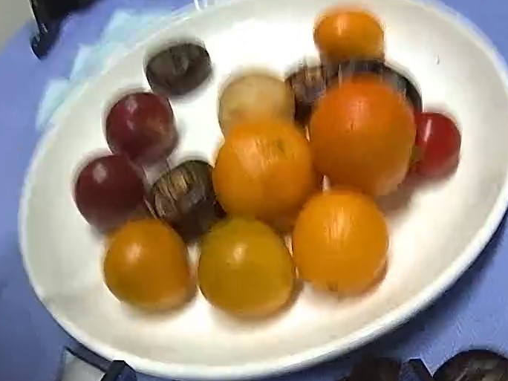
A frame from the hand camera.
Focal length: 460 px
**Question:** The orange located at (339,238): how wide?
**Answer:** The orange located at (339,238): about 3.5 centimeters.

**Question:** How far is it from the white plate located at (450,217) over to the orange located at (339,238)?
**Answer:** Straight line: 5.0 centimeters.

**Question:** What's the depth to the orange located at (339,238)?
**Answer:** Estimated at 15.7 centimeters.

**Question:** Depth estimate for the white plate located at (450,217), please.
**Answer:** It's 17.1 centimeters away.

